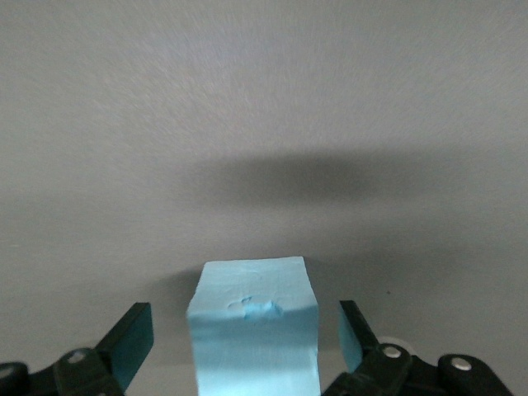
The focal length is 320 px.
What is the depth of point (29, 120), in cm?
17.4
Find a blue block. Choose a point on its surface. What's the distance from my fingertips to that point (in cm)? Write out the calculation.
Where the fingertips would meet: pixel (246, 322), depth: about 16.4 cm
Blue block: pixel (252, 313), depth: about 14.1 cm
Ahead = object depth - fingertip depth = 14.1 - 16.4 = -2.3 cm
Right of the fingertips: about 0.4 cm
Down from the fingertips: about -1.3 cm
Total distance = sqrt(ahead^2 + right^2 + down^2) = sqrt((-2.3)^2 + 0.4^2 + (-1.3)^2) = 2.7 cm
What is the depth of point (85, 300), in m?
0.198
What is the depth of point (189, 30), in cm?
16.5
